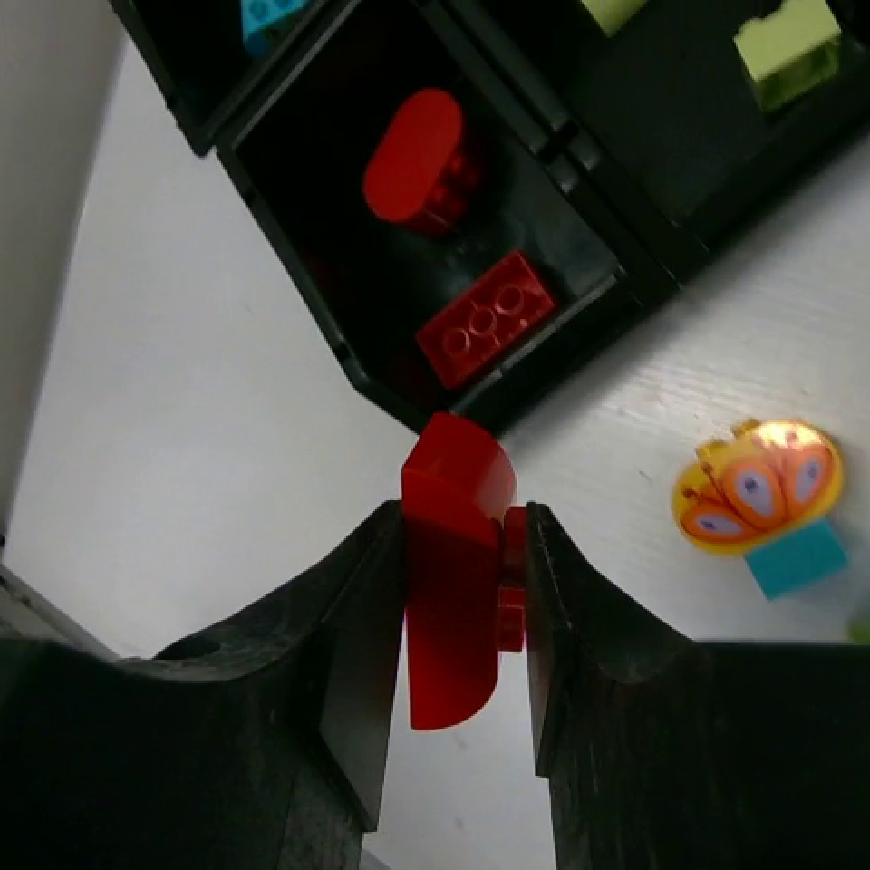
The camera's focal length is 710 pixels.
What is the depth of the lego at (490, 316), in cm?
32.4
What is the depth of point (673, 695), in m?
0.038
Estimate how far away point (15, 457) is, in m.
0.561
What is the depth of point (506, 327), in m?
0.318
